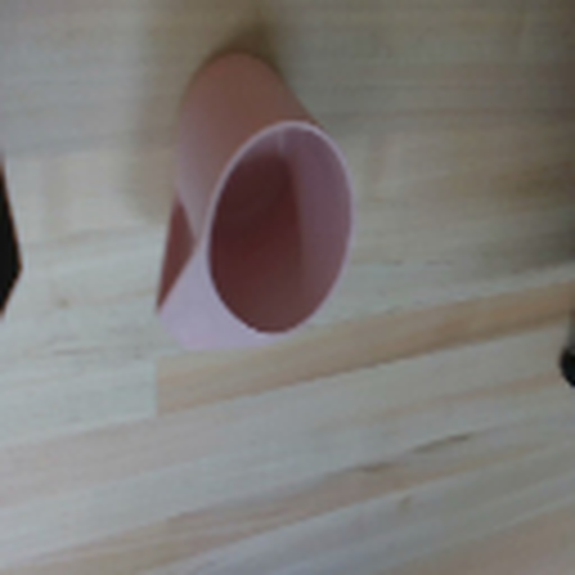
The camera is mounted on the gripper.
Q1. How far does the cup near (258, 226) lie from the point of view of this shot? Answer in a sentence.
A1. I'd say 0.382 meters.

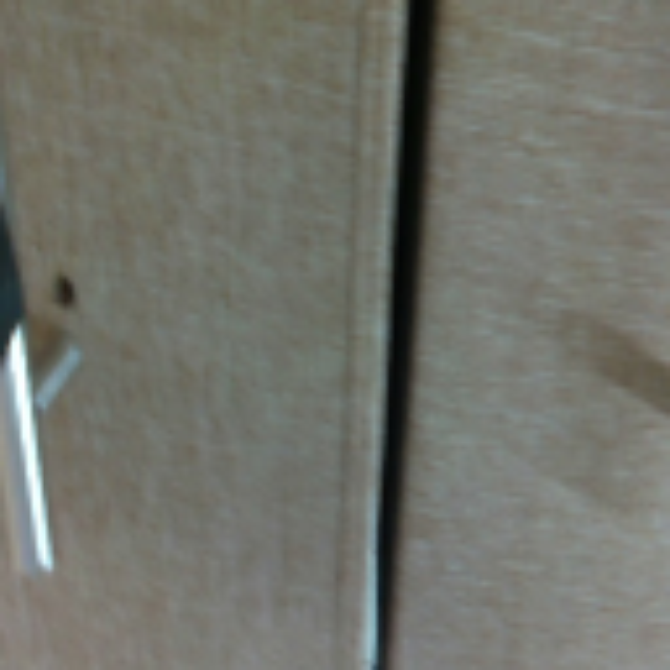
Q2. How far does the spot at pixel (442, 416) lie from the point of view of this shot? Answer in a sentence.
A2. I'd say 0.195 meters.

